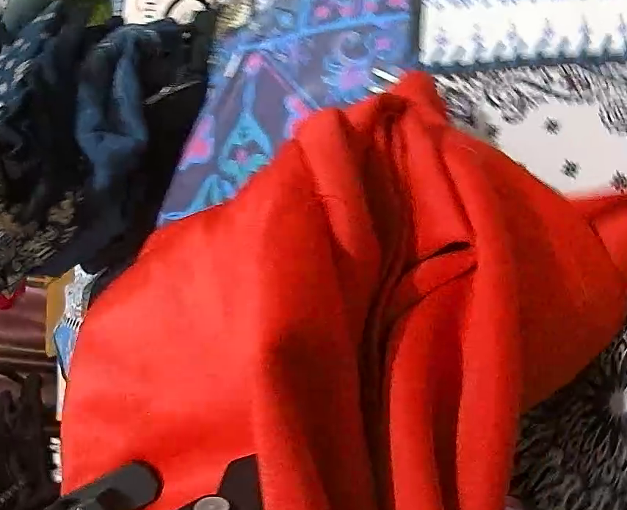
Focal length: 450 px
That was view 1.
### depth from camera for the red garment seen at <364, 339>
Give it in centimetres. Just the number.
9.3

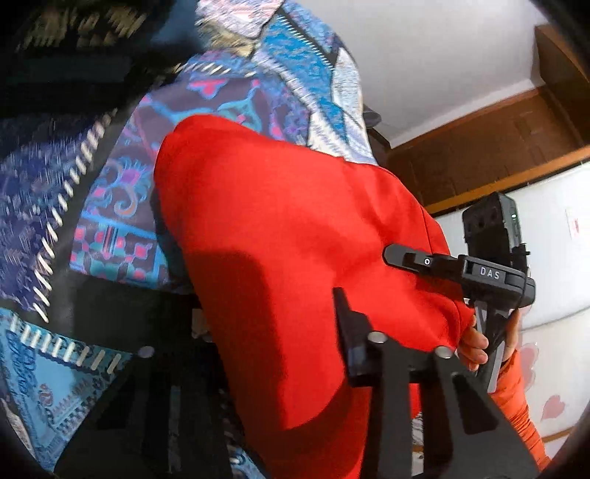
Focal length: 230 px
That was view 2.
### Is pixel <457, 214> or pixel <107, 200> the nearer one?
pixel <107, 200>

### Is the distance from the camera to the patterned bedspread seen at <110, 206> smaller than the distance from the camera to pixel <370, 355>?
No.

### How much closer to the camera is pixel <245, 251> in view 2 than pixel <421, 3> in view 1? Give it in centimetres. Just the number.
9.7

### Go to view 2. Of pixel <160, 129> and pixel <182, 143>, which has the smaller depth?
pixel <182, 143>

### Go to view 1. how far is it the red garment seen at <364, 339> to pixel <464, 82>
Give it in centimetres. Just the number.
12.9

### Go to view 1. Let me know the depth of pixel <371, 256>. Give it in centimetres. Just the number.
9.7

